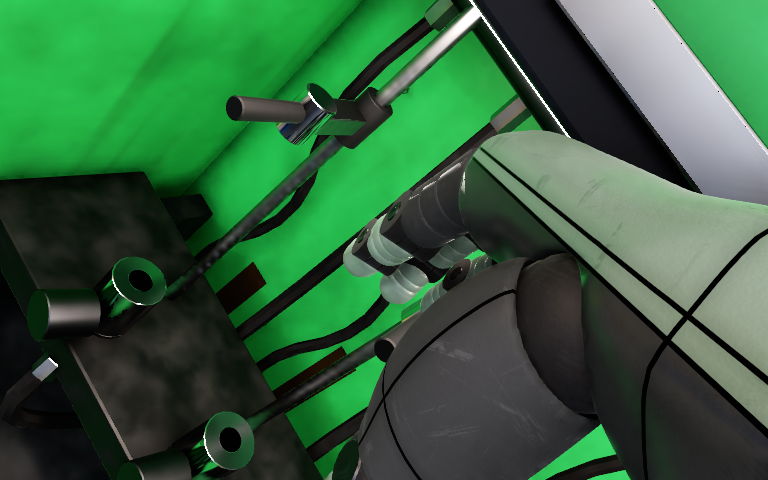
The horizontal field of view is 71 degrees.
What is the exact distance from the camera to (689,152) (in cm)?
18.9

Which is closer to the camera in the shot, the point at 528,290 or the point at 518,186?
the point at 528,290

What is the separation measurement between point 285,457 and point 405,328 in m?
0.39

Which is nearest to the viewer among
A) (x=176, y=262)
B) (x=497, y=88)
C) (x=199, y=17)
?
(x=199, y=17)

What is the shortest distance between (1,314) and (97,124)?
0.931ft

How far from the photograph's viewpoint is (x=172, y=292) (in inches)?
24.99

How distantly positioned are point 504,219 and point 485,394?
0.139 feet

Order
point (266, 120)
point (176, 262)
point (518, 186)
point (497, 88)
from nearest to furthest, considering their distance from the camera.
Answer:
point (518, 186), point (266, 120), point (497, 88), point (176, 262)

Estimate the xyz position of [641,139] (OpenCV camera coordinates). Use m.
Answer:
(0.098, -0.038, 0.205)

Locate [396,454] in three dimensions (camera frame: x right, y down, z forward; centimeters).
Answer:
(0.2, 4.1, 10.3)

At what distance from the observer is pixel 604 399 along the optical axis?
0.08 metres

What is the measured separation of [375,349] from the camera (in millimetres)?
325

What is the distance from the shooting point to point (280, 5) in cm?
58.2

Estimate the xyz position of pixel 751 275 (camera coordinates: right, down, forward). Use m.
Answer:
(0.046, 0.004, 0.067)

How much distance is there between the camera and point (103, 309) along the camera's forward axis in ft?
1.74

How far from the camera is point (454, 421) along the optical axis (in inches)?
3.71

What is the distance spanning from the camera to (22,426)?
1.857ft

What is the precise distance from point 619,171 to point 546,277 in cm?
2.7

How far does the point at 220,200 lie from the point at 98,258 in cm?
25.3

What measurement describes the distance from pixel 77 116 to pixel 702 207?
2.000 ft

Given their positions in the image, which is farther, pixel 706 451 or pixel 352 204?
pixel 352 204

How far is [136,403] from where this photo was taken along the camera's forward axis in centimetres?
54.8

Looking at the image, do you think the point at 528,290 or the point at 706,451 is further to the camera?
the point at 528,290
